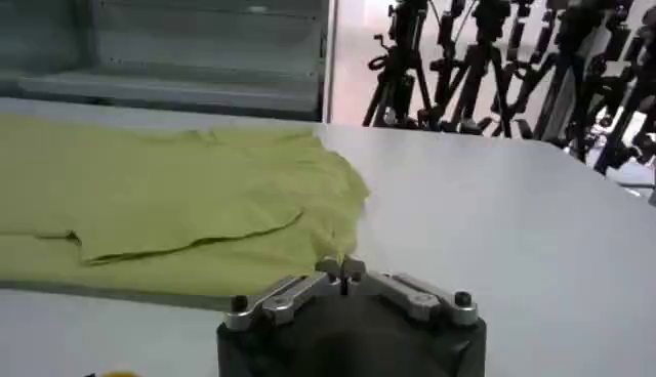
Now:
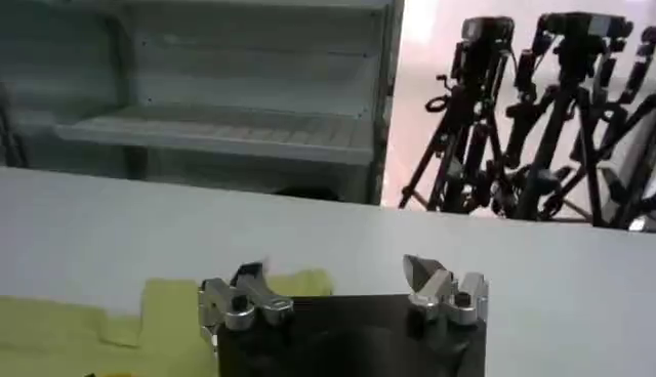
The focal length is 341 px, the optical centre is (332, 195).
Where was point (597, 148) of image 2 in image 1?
[512, 101]
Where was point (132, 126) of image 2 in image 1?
[97, 81]
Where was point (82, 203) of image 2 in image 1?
[67, 117]
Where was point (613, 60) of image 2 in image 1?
[522, 25]
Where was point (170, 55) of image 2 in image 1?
[130, 16]
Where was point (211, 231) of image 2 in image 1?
[171, 130]
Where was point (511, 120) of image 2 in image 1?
[436, 73]
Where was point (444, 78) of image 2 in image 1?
[380, 37]
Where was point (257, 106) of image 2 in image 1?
[217, 65]
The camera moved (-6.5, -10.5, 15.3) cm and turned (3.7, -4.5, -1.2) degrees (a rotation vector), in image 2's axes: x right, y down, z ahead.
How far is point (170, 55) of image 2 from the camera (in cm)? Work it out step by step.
Same point in image 1: (130, 16)
Lens distortion: small
Corrected for the turn = (130, 16) rotated by (-3.7, 4.5, 1.2) degrees = (173, 46)
Parallax in y = 46 − 55 = -9 px, too small to triangulate
Depth ≈ 120.0 cm
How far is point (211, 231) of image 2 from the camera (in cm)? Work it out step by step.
Same point in image 1: (171, 130)
Lens distortion: small
Corrected for the turn = (171, 130) rotated by (-3.7, 4.5, 1.2) degrees = (205, 151)
Parallax in y = 151 − 231 = -80 px
Pixels from centre = 151 − 195 = -44 px
Depth = (focal length × move down − pixels from centre × move ahead) ÷ parallax = (341 × (-10.5) − (-44) × 15.3) ÷ (-80) = (-3580.5 − (-673.2)) ÷ (-80) = -2907.3 ÷ (-80) = 36.3 cm
